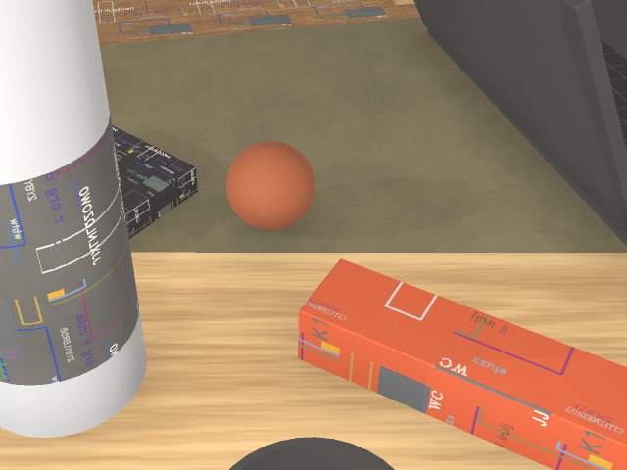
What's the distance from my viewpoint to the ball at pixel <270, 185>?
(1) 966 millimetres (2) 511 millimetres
(2)
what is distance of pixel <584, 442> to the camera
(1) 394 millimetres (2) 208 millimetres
(1)
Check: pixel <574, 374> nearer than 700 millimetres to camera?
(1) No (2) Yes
(2)
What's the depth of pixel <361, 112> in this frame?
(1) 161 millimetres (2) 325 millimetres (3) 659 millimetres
(3)
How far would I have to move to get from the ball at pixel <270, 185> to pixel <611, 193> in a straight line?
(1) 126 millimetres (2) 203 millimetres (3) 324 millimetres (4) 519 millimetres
(2)
